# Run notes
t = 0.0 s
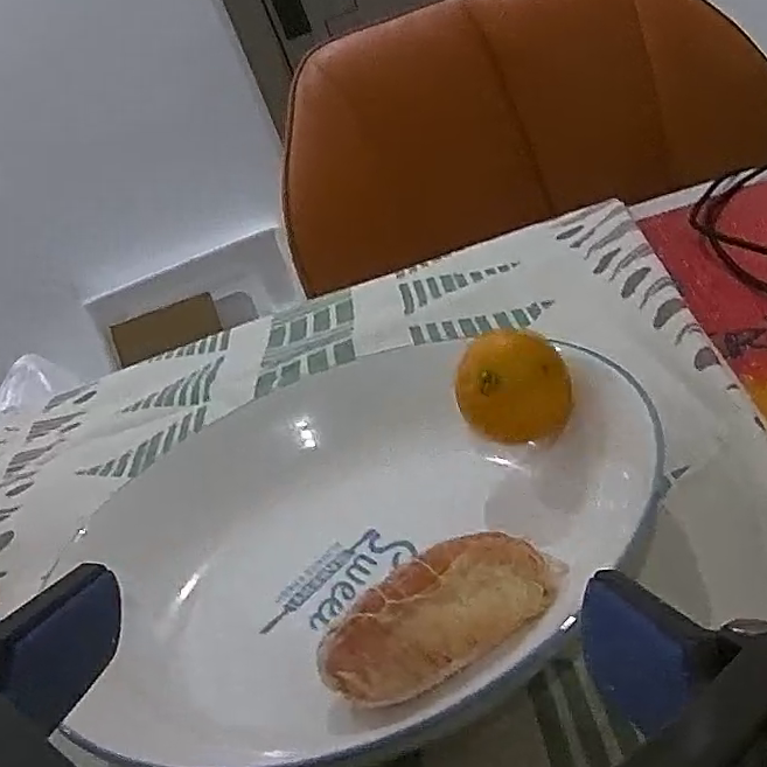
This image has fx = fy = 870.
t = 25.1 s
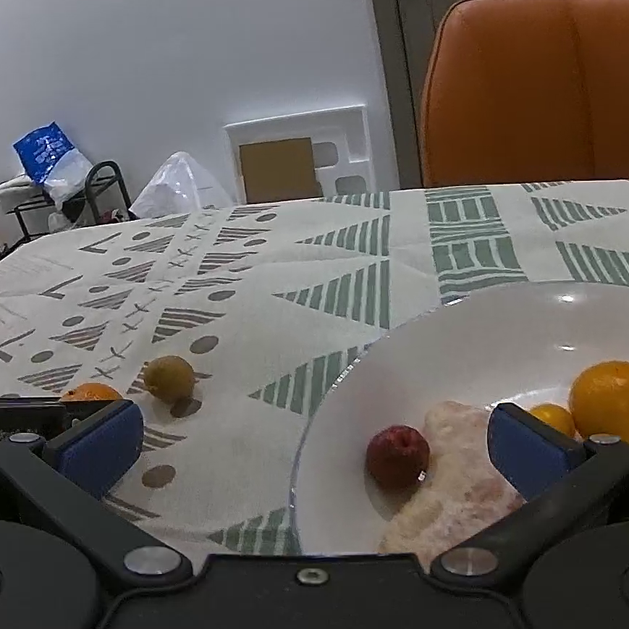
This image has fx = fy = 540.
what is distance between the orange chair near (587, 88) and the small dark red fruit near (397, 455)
0.636 m
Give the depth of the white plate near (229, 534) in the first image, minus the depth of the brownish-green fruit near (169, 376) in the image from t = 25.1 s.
0.051 m
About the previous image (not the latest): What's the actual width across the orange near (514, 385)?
0.039 m
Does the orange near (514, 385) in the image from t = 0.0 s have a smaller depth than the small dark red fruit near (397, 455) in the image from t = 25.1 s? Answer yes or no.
no
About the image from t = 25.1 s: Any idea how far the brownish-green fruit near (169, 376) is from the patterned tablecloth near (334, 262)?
0.149 m
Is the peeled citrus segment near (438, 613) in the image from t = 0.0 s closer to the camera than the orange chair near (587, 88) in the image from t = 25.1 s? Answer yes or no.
yes
